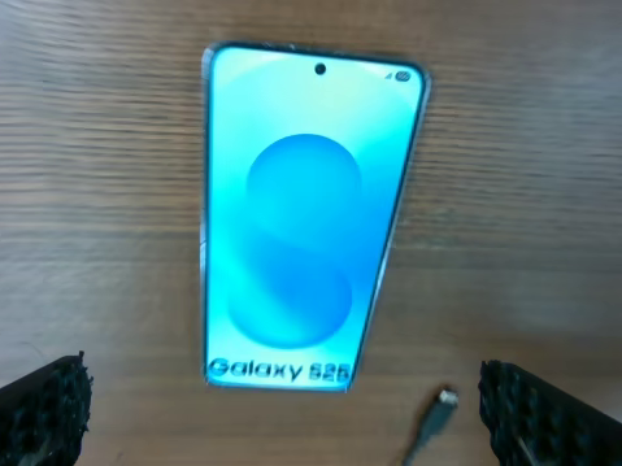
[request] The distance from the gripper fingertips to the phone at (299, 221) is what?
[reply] about 72 millimetres
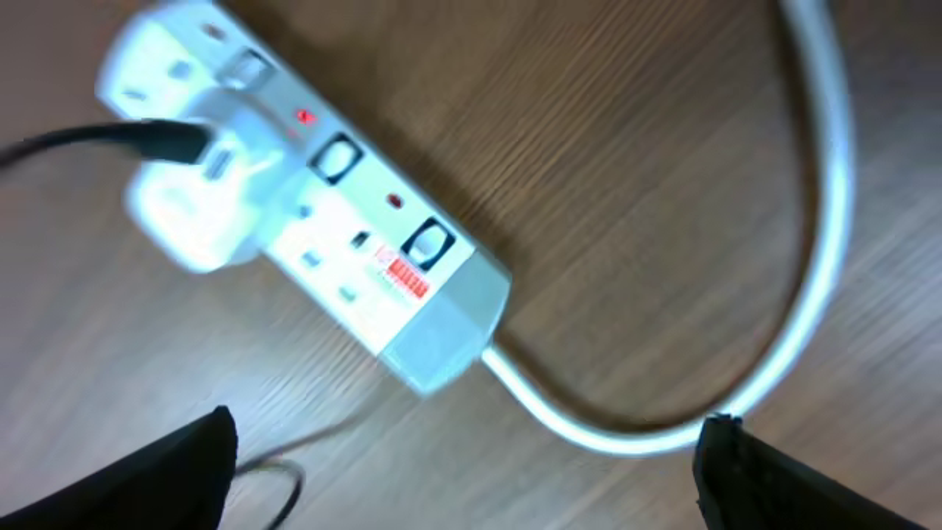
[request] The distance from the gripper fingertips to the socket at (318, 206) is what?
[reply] about 149 millimetres
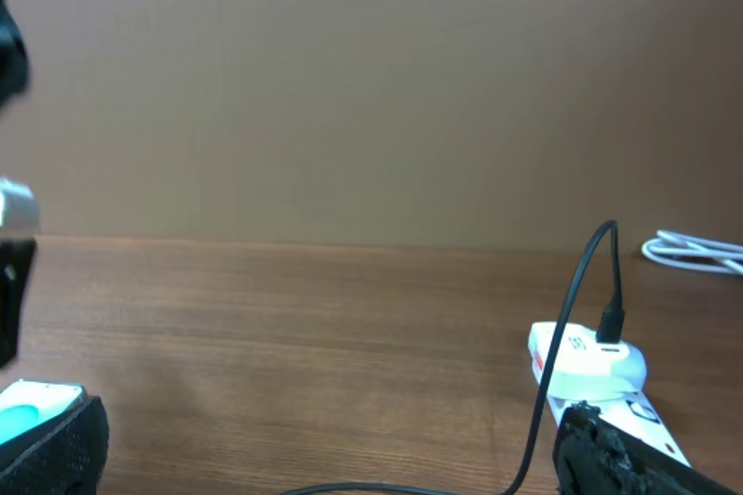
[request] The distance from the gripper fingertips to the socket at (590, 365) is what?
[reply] about 292 millimetres
